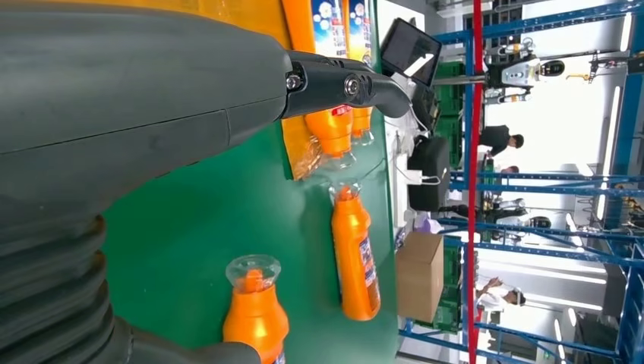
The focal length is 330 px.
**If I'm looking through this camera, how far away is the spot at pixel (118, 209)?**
28.0 centimetres

